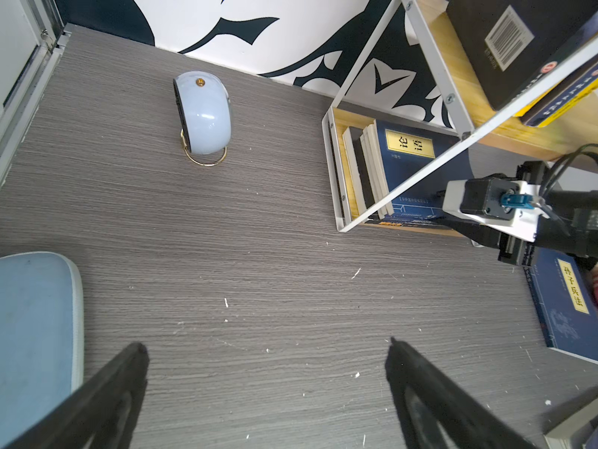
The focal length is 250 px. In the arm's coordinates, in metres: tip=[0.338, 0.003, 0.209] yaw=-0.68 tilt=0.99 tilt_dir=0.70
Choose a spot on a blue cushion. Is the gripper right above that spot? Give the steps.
Blue cushion: at (11, 363)
Going straight down, the gripper lands at: (211, 361)
Error right in the picture ≈ -0.150 m
Error up in the picture ≈ 0.000 m
Picture right, in the arm's axes = (cos(yaw), sin(yaw)) = (cos(-0.68), sin(-0.68)) = (0.778, -0.629)
Picture up, in the arm's axes = (-sin(yaw), cos(yaw)) = (0.629, 0.778)
Move = error right × picture right + error up × picture up = -0.150 × (0.778, -0.629) + 0.000 × (0.629, 0.778) = (-0.117, 0.094) m
Goal = tip + move = (0.338, 0.003) + (-0.117, 0.094) = (0.221, 0.097) m
Distance to move = √((-0.117)² + 0.094²) = 0.150 m
Lined up (within 0.02 m)? 0.150 ≥ 0.02, so no
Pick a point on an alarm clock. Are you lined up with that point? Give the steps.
Alarm clock: at (200, 92)
Going straight down, the gripper lands at: (211, 361)
Error right in the picture ≈ -0.045 m
Error up in the picture ≈ 0.238 m
Picture right, in the arm's axes = (cos(yaw), sin(yaw)) = (cos(-0.68), sin(-0.68)) = (0.778, -0.629)
Picture up, in the arm's axes = (-sin(yaw), cos(yaw)) = (0.629, 0.778)
Move = error right × picture right + error up × picture up = -0.045 × (0.778, -0.629) + 0.238 × (0.629, 0.778) = (0.115, 0.213) m
Goal = tip + move = (0.338, 0.003) + (0.115, 0.213) = (0.453, 0.216) m
Distance to move = √(0.115² + 0.213²) = 0.242 m
Lined up (within 0.02 m)? 0.242 ≥ 0.02, so no
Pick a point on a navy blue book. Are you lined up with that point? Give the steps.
Navy blue book: at (410, 147)
Going straight down, the gripper lands at: (211, 361)
Error right in the picture ≈ 0.240 m
Error up in the picture ≈ 0.243 m
Picture right, in the arm's axes = (cos(yaw), sin(yaw)) = (cos(-0.68), sin(-0.68)) = (0.778, -0.629)
Picture up, in the arm's axes = (-sin(yaw), cos(yaw)) = (0.629, 0.778)
Move = error right × picture right + error up × picture up = 0.240 × (0.778, -0.629) + 0.243 × (0.629, 0.778) = (0.340, 0.038) m
Goal = tip + move = (0.338, 0.003) + (0.340, 0.038) = (0.678, 0.041) m
Distance to move = √(0.340² + 0.038²) = 0.342 m
Lined up (within 0.02 m)? 0.342 ≥ 0.02, so no
